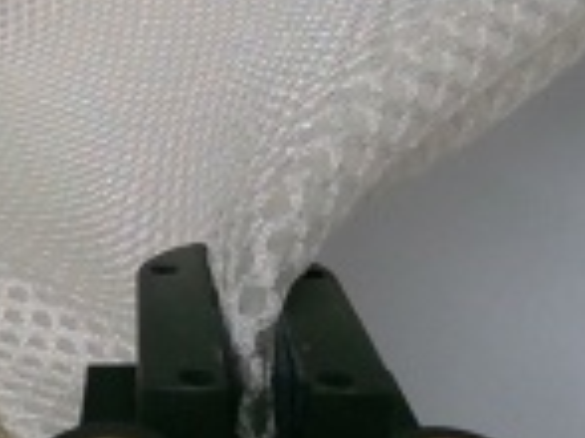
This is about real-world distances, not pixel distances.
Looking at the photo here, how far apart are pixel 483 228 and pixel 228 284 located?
0.352 feet

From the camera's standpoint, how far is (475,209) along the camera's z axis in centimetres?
19.8

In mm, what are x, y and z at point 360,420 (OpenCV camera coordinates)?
(6, 18, 76)

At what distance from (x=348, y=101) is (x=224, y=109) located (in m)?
0.086

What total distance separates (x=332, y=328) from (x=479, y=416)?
8.8 cm

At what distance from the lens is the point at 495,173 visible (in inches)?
8.07

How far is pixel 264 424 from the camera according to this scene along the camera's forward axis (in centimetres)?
8.7

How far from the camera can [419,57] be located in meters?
0.118

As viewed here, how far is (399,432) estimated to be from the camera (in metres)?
0.075

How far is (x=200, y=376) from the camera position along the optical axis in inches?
3.14

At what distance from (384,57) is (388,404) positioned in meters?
0.059

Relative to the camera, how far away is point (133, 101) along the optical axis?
20.9cm

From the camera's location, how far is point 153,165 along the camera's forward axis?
0.638 feet

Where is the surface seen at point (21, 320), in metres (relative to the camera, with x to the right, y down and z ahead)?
(-0.039, 0.015, 0.122)

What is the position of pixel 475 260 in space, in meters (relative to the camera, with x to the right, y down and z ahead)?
(0.037, 0.009, 0.188)

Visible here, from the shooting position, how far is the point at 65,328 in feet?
0.401
